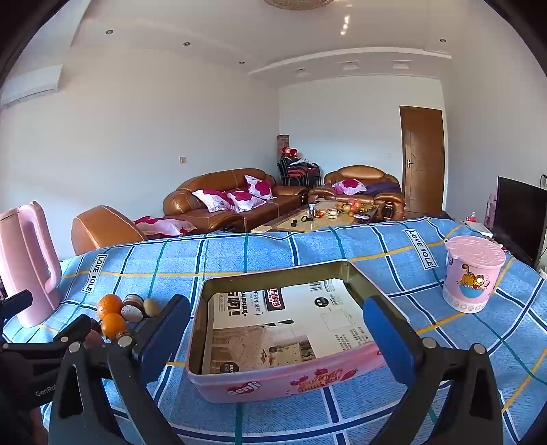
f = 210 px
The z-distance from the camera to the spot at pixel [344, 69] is 2.91 metres.
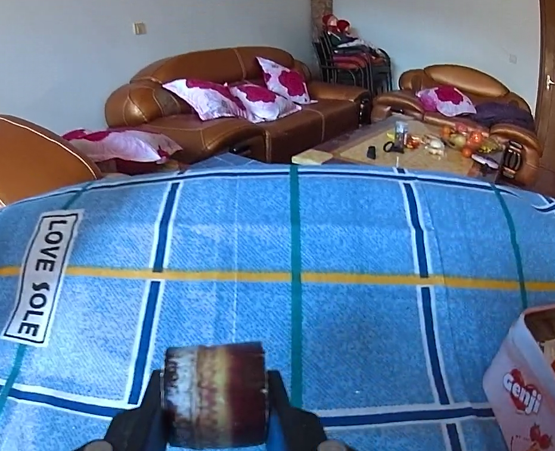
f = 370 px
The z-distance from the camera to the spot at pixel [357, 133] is 1.78 metres.
